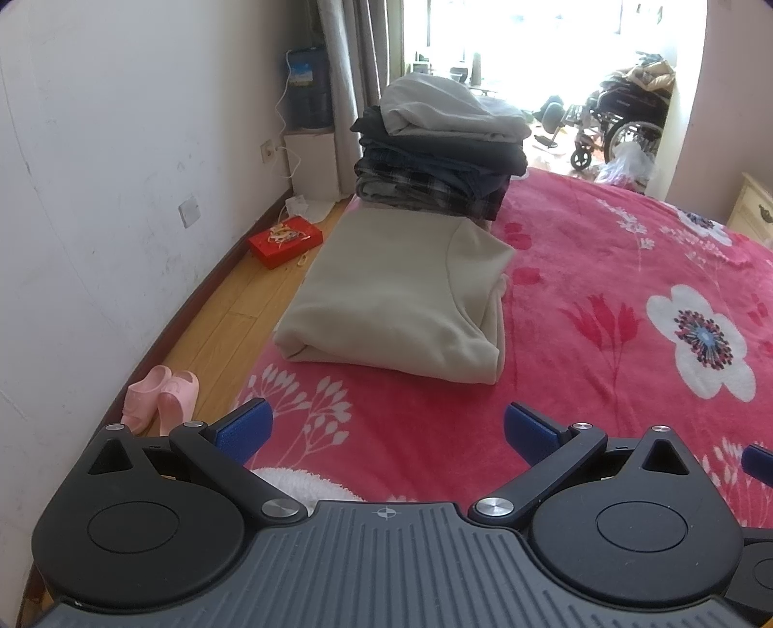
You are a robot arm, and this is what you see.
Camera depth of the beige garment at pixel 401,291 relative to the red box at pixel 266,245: closer.
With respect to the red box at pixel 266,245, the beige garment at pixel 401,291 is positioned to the right in the frame.
